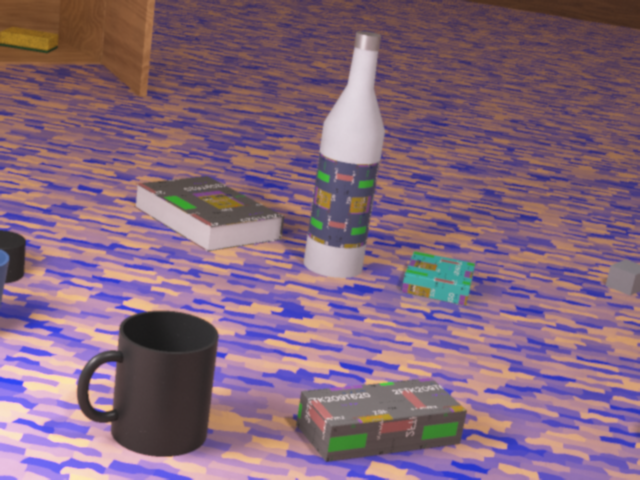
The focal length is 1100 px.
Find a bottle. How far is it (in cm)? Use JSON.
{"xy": [347, 171], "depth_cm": 133.6}
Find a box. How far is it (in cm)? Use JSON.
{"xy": [380, 418], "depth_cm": 98.1}
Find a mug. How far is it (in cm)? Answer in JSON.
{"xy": [157, 383], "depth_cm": 91.6}
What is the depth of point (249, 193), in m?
1.654
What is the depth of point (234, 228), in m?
1.425
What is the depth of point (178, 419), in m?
0.932
